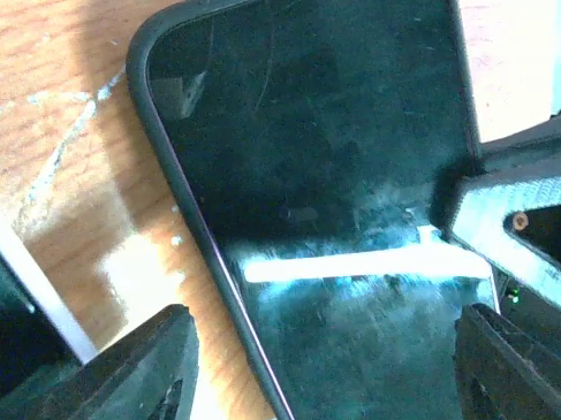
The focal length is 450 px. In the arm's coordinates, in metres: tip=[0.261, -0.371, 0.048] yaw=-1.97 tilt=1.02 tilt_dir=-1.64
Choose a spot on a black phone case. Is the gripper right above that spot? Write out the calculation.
Black phone case: at (197, 7)
Where the gripper would land: (247, 305)
Gap right in the picture ≈ -0.013 m
Gap up in the picture ≈ 0.066 m
Picture right, in the arm's axes = (cos(yaw), sin(yaw)) = (cos(-1.97), sin(-1.97)) = (-0.389, -0.921)
Picture up, in the arm's axes = (-sin(yaw), cos(yaw)) = (0.921, -0.389)
Move = gap right × picture right + gap up × picture up = -0.013 × (-0.389, -0.921) + 0.066 × (0.921, -0.389) = (0.066, -0.014) m
New position = tip + move = (0.261, -0.371) + (0.066, -0.014) = (0.327, -0.385) m
Distance to move = √(0.066² + (-0.014)²) = 0.067 m
Lined up (within 0.02 m)? 0.067 ≥ 0.02, so no
